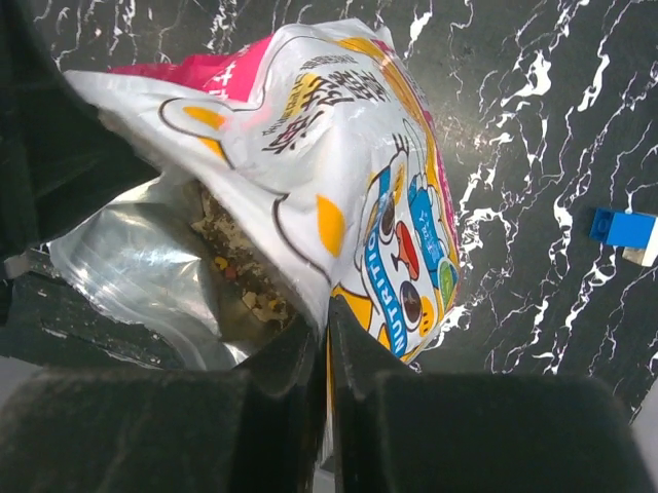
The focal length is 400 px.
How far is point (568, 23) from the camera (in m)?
0.372
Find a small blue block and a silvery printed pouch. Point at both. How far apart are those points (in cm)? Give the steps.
Small blue block: at (613, 228), depth ~ 38.3 cm
Silvery printed pouch: at (336, 166), depth ~ 14.3 cm
Gap across the image ~ 27.0 cm
Depth gap = 38.3 - 14.3 = 24.0 cm
Straight-line distance = sqrt(gap across the image**2 + depth gap**2) = sqrt(27.0**2 + 24.0**2) = 36.1 cm
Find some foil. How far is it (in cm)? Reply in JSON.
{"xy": [136, 259], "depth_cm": 19.3}
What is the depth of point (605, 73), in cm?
37.9
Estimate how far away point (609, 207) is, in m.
0.409
